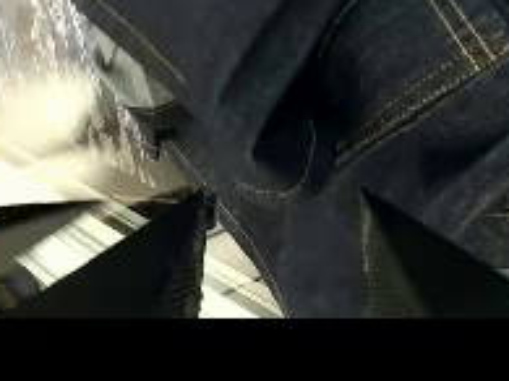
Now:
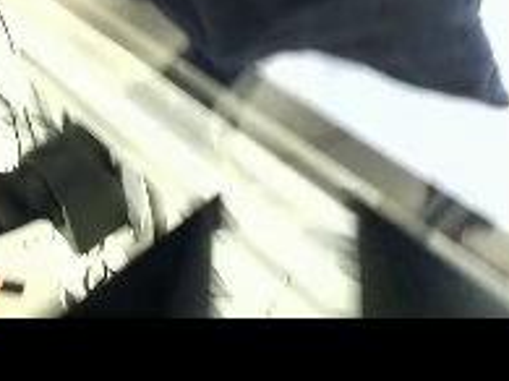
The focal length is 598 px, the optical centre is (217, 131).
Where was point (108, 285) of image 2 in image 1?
on the gripper
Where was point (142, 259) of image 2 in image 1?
on the gripper
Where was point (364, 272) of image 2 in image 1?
on the gripper
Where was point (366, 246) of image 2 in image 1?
on the gripper
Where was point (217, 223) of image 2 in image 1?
on the gripper
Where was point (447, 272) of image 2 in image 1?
on the gripper
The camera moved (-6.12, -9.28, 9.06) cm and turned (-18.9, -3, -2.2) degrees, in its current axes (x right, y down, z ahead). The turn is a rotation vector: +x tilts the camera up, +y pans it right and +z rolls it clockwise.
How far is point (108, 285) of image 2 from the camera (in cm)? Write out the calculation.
In image 1: it moves with the camera, so can't triangulate
Estimated depth ≈ 10.9 cm
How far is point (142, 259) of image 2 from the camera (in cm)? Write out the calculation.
In image 1: it moves with the camera, so can't triangulate
Estimated depth ≈ 11.9 cm
